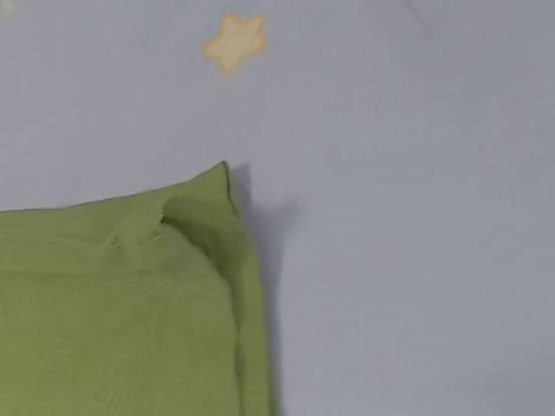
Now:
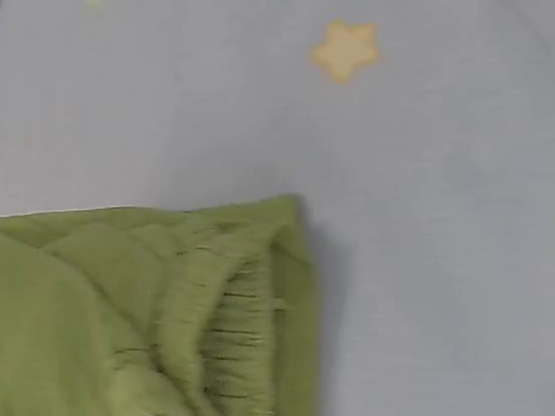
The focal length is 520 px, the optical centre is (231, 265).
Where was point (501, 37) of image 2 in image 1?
[385, 20]
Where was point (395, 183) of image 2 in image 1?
[279, 172]
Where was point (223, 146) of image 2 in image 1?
[120, 144]
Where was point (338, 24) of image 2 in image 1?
[229, 18]
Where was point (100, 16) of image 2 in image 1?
[12, 22]
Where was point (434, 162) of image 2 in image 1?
[317, 149]
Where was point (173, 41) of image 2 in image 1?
[77, 43]
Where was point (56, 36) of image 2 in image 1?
out of view
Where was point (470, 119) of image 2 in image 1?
[352, 104]
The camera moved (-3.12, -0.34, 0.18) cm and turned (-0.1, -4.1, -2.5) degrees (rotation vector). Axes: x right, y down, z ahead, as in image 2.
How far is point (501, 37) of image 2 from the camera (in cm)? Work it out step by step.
Same point in image 1: (385, 20)
Lens distortion: too large to triangulate
Estimated depth ≈ 19.7 cm
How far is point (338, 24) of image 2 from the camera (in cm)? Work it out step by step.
Same point in image 1: (229, 18)
Lens distortion: too large to triangulate
Estimated depth ≈ 24.1 cm
